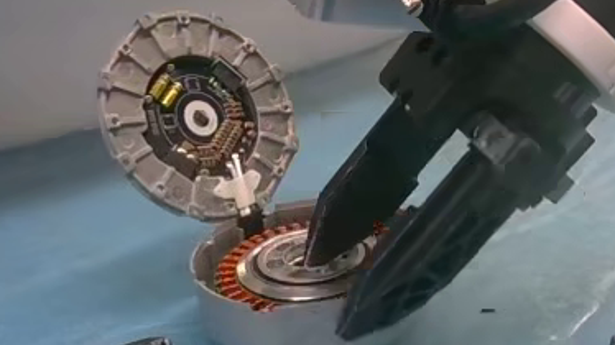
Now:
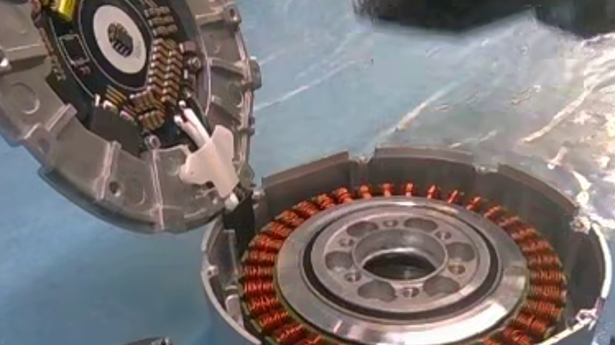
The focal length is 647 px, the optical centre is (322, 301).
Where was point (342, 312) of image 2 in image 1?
moved
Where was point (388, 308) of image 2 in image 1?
moved
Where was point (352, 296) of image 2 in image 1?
moved
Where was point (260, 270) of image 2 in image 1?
moved
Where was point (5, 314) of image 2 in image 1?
out of view
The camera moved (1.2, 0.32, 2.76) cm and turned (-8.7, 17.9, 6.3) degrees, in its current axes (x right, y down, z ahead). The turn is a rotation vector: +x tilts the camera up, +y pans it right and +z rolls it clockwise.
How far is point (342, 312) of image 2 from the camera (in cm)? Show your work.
In image 1: it moved, so can't triangulate
Depth ≈ 14.2 cm
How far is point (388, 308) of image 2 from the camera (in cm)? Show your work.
In image 1: it moved, so can't triangulate
Depth ≈ 14.1 cm
